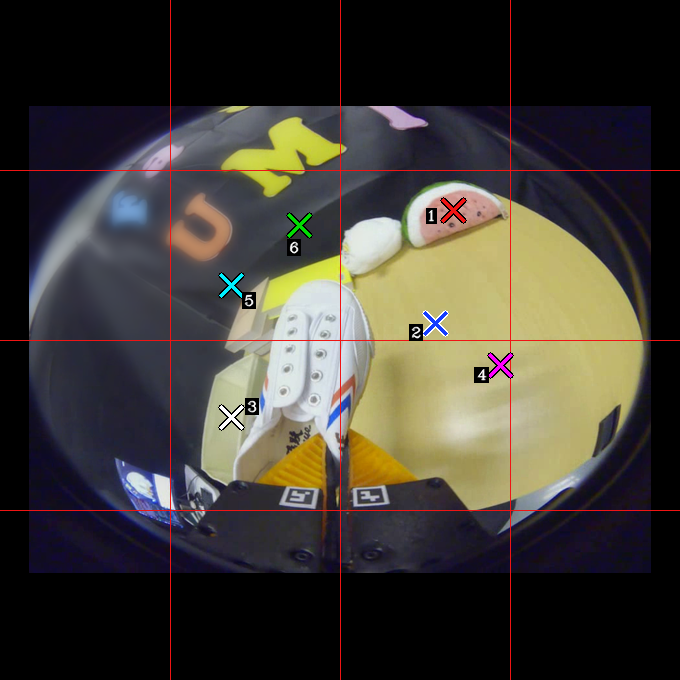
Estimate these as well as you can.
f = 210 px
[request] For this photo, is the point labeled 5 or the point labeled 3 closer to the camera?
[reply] the point labeled 3
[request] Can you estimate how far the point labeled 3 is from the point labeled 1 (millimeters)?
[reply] ~752 mm
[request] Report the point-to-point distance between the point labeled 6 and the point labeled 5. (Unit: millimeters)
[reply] ~469 mm
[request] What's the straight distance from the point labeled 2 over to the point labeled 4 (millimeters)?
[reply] ~148 mm
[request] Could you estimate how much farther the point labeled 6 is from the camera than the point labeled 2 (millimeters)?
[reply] ~306 mm
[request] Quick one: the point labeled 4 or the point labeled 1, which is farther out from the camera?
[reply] the point labeled 1
